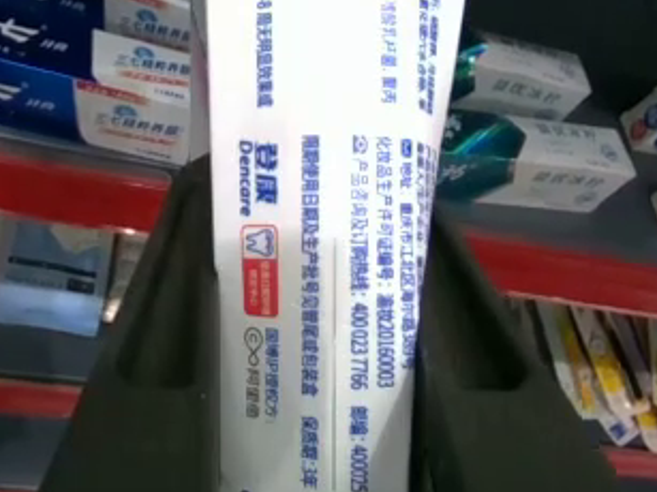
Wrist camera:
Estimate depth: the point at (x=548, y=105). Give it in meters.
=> 0.528 meters
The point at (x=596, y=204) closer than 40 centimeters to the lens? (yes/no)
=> No
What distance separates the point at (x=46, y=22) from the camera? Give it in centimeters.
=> 35.1 centimeters
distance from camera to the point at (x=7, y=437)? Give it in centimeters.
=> 102.4 centimeters
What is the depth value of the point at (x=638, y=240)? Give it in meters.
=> 0.530 meters
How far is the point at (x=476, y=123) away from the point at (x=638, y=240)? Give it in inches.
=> 6.4 inches
